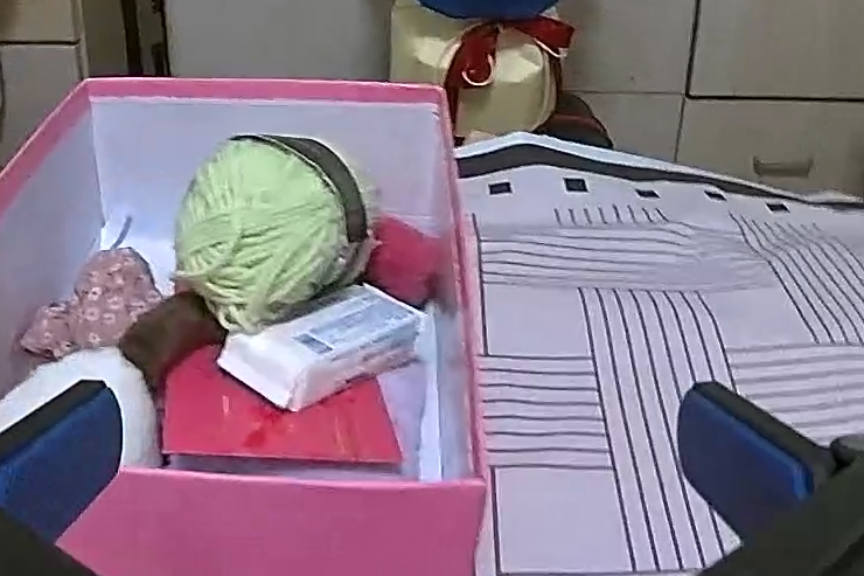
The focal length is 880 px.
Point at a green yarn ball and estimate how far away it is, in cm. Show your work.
Position in the image: (260, 231)
Edge pixels: (195, 175), (319, 293)
Size in pixels = sqrt((319 - 195)**2 + (293 - 175)**2) = 171 px
Actual size ~ 7.1 cm
Distance = focal length * actual size / size in pixels = 880 * 7.1 / 171 = 36.5 cm
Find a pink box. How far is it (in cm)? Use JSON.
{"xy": [208, 548], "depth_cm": 23.2}
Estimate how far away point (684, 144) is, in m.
1.20
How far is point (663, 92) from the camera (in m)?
1.16
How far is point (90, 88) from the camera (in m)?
0.47
